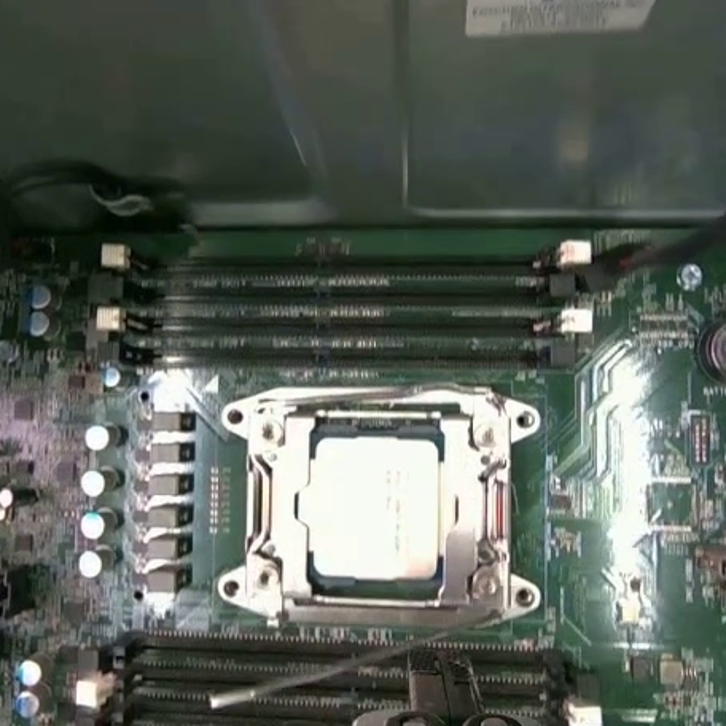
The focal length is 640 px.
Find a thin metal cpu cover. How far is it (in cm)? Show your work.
Position in the image: (487, 527)
Endpoints: (247, 505), (511, 505)
Size in the image = 511 - 247 = 264 px
Physical size ~ 8.3 cm
Distance from the camera = focal length * physical size / size in the image = 640 * 8.3 / 264 = 20.1 cm
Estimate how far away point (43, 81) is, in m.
0.132
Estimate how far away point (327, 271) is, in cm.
20.9
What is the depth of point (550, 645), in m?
0.197
